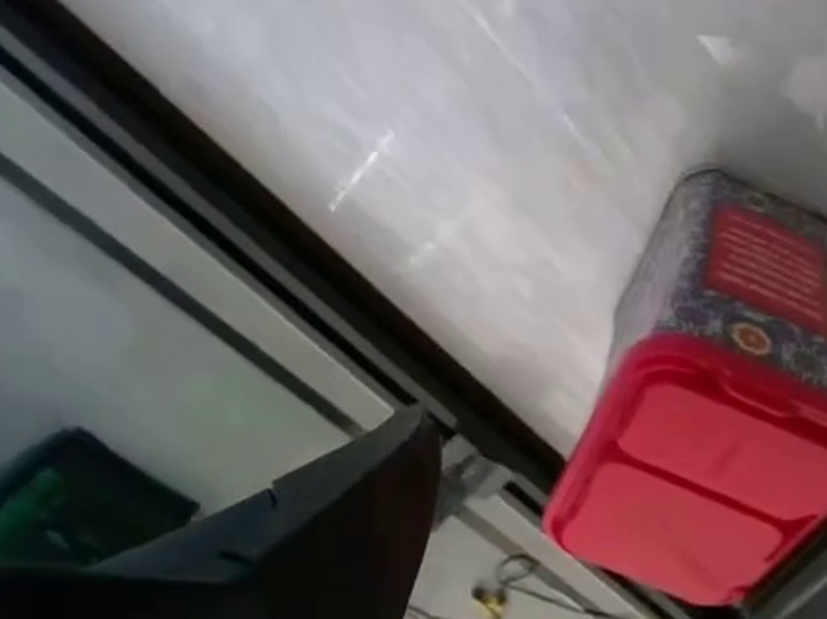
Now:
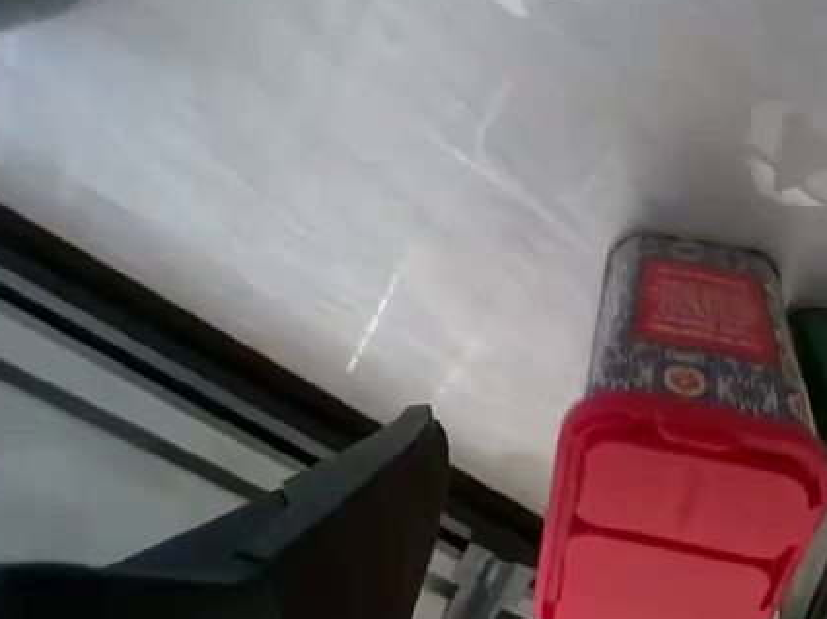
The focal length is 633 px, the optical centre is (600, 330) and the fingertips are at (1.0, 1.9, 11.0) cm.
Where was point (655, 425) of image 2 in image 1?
[719, 378]
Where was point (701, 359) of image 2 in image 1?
[768, 319]
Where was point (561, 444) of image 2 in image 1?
[617, 375]
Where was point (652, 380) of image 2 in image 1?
[721, 332]
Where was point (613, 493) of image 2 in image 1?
[659, 432]
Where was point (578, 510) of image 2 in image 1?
[620, 440]
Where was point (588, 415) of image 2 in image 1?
[655, 354]
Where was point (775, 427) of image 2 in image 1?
out of view
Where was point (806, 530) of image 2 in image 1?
out of view
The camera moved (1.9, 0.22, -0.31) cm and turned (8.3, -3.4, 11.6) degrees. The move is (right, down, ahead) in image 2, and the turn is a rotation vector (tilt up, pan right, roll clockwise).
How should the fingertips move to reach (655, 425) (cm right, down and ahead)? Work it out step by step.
Match in image 1: (719, 378)
Lens distortion: small
With the camera's turn undone = (719, 378) rotated by (-8.3, 3.4, -11.6) degrees = (778, 443)
Shift in x = 778 - 655 = 123 px
Pixels from centre = 778 - 600 = 178 px
Depth = (focal length * move right - pixels from centre * move ahead) / shift = (633 * 1.9 - 178 * (-0.31)) / 123 = (1202.7 - (-55.18)) / 123 = 1257.88 / 123 = 10.2 cm
Right of the camera = (x - centre x) * depth / focal length = (655 - 600) * 10.2 / 633 = 0.9 cm
Down from the camera = (y - centre y) * depth / focal length = (425 - 330) * 10.2 / 633 = 1.5 cm
Offset = (right, down, depth) - fingertips = (0.9, 1.5, 10.2) - (1.0, 1.9, 11.0) = (-0.1, -0.4, -0.8) cm
Would closing now pinch that exact spot? yes
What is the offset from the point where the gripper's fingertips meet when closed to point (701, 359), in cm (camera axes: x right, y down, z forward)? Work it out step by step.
Match in image 1: (768, 319)
Lens distortion: small
With the camera's turn undone = (768, 319) rotated by (-8.3, 3.4, -11.6) degrees = (813, 373)
Shift in x = 813 - 701 = 112 px
Pixels from centre = 813 - 600 = 213 px
Depth = (focal length * move right - pixels from centre * move ahead) / shift = (633 * 1.9 - 213 * (-0.31)) / 112 = (1202.7 - (-66.03)) / 112 = 1268.73 / 112 = 11.3 cm
Right of the camera = (x - centre x) * depth / focal length = (701 - 600) * 11.3 / 633 = 1.8 cm
Down from the camera = (y - centre y) * depth / focal length = (359 - 330) * 11.3 / 633 = 0.5 cm
Offset = (right, down, depth) - fingertips = (1.8, 0.5, 11.3) - (1.0, 1.9, 11.0) = (0.8, -1.4, 0.3) cm
Would closing now pinch that exact spot? maybe
